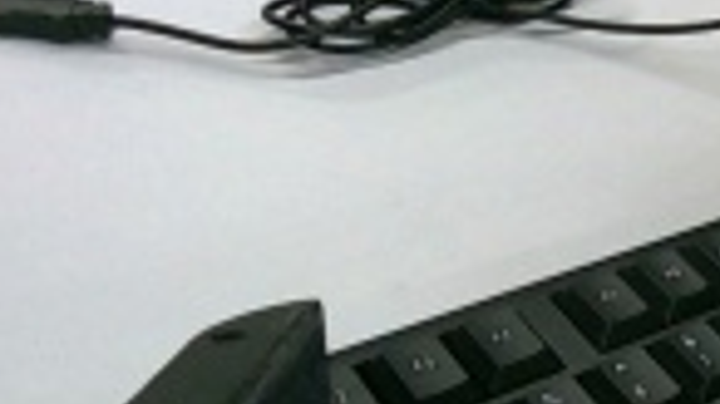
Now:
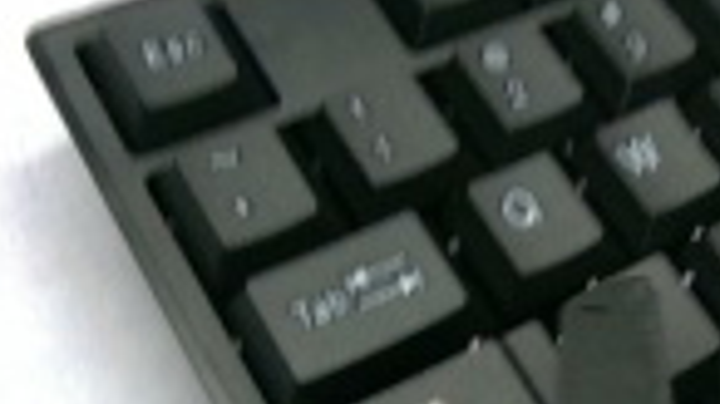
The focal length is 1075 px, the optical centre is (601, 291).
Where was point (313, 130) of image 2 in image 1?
out of view
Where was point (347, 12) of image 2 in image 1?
out of view
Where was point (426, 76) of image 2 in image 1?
out of view
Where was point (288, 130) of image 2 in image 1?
out of view
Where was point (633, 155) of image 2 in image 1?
out of view
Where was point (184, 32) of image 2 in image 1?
out of view
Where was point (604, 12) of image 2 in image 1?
out of view
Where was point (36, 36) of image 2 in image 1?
out of view
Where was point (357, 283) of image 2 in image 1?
out of view
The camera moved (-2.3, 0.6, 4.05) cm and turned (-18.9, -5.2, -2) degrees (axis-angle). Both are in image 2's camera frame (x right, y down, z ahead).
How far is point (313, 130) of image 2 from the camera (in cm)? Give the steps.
In image 1: out of view, so can't triangulate
Depth by eye ≈ 13.4 cm
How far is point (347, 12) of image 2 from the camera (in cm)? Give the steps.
In image 1: out of view, so can't triangulate
Depth by eye ≈ 14.3 cm
